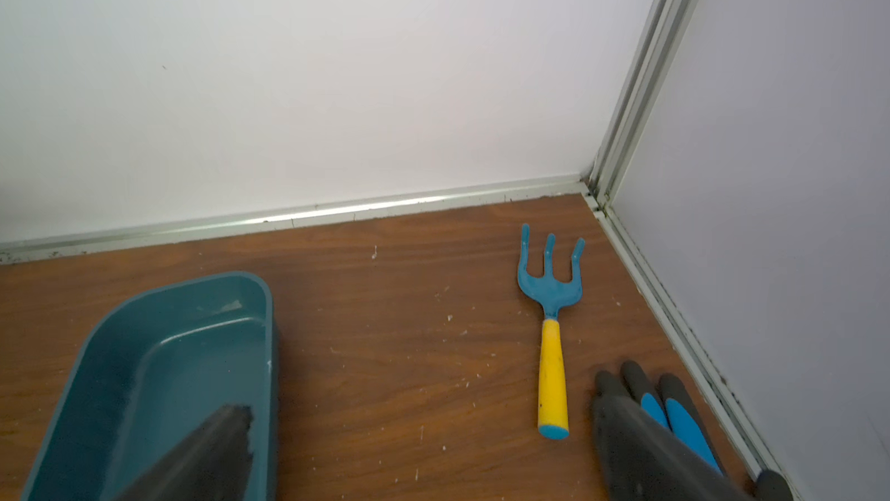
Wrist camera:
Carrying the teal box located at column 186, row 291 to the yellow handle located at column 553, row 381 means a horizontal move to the right in the frame.
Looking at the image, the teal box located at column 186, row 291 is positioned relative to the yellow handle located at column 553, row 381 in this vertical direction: up.
